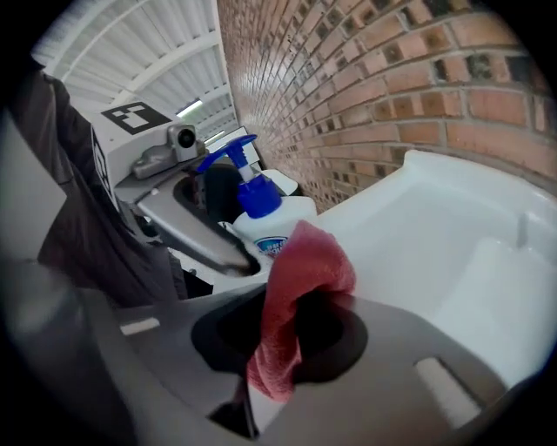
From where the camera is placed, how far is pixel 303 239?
3.57 inches

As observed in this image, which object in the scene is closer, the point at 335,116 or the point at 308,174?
the point at 335,116

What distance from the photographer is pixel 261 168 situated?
3.356 m

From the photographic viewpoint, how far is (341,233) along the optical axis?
0.641 feet

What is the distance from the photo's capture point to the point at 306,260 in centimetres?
8.1

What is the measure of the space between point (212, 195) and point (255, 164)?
138.43 inches

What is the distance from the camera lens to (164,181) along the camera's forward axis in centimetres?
7.5

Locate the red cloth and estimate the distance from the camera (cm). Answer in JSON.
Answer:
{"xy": [300, 260], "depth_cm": 8.1}

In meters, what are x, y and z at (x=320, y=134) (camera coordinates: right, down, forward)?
(0.193, -0.409, 0.549)

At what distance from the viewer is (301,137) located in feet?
2.405

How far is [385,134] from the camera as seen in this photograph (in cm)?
26.6

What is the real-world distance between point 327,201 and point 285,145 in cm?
64.6

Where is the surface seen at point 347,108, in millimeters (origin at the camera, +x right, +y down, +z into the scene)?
(219, -363, 323)

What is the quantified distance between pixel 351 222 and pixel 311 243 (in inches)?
5.92

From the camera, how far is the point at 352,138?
0.390 meters

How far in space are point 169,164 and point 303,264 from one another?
0.423 feet

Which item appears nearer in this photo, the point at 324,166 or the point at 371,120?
the point at 371,120

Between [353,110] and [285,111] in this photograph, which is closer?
[353,110]
